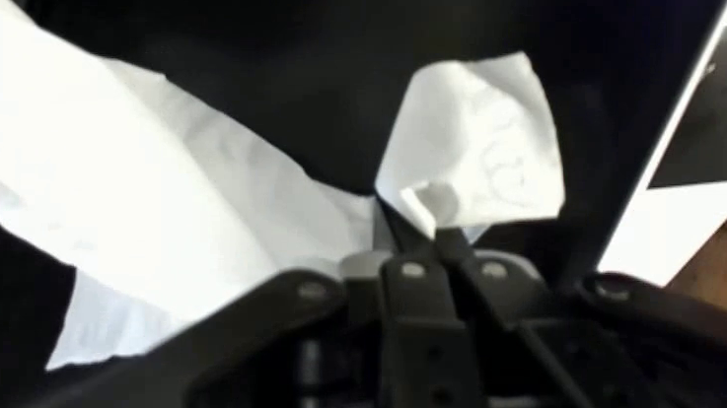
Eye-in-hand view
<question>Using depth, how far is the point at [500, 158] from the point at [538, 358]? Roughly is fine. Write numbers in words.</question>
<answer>Seven centimetres</answer>
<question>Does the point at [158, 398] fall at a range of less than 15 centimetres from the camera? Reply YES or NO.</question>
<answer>YES</answer>
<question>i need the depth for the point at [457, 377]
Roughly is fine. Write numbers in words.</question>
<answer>Ten centimetres</answer>
